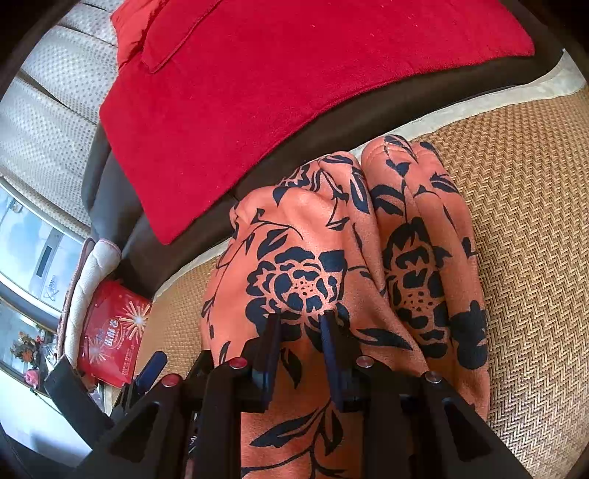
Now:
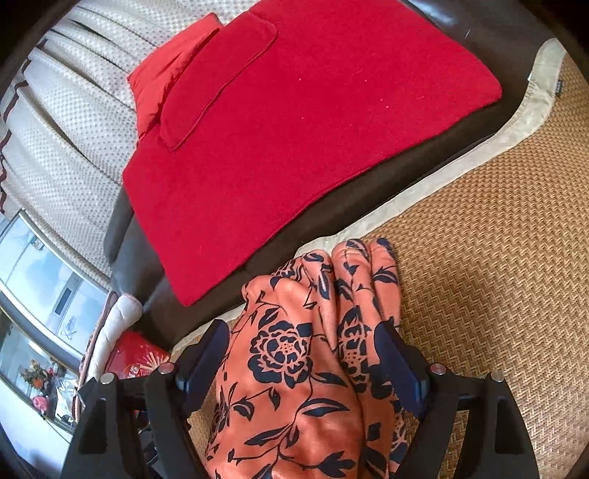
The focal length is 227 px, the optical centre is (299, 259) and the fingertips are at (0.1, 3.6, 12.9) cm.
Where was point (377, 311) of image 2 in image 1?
[451, 225]
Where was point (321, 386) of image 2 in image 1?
[370, 351]
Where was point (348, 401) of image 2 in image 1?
[419, 374]
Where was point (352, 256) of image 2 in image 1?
[395, 153]
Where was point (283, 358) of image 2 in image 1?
[301, 304]
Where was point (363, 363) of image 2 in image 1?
[439, 311]
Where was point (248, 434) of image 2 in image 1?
[256, 427]
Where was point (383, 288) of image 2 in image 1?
[446, 198]
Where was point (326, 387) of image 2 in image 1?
[379, 352]
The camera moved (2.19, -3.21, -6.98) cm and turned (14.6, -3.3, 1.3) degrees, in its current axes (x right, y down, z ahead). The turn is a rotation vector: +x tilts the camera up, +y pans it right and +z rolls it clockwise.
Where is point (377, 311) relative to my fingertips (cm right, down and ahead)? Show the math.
Match in image 1: (451, 225)
Lens distortion: too large to triangulate
Depth by eye ≈ 15.8 cm
Right of the camera ≈ 5.7 cm
Down from the camera ≈ 3.9 cm
From the fingertips = (right, down, depth) - fingertips = (5.7, 3.9, 15.8) - (0.1, 3.6, 12.9) = (5.6, 0.3, 2.9) cm
Between the fingers? no
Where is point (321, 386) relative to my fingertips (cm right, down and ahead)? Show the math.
Match in image 1: (370, 351)
Lens distortion: large, but it mostly cancels out here
Without the rotation = (370, 351) rotated by (-14.6, 3.3, -1.3) degrees = (400, 429)
Shift in x = 400 - 321 = 79 px
Pixels from centre = 400 - 299 = 101 px
Depth = (focal length × move right - pixels from centre × move ahead) / shift = (227 × 2.19 - 101 × (-6.98)) / 79 = (497.13 - (-704.98)) / 79 = 1202.11 / 79 = 15.2 cm
Right of the camera ≈ 1.7 cm
Down from the camera ≈ 9.7 cm
From the fingertips = (right, down, depth) - fingertips = (1.7, 9.7, 15.2) - (0.1, 3.6, 12.9) = (1.6, 6.1, 2.3) cm
Between the fingers? no
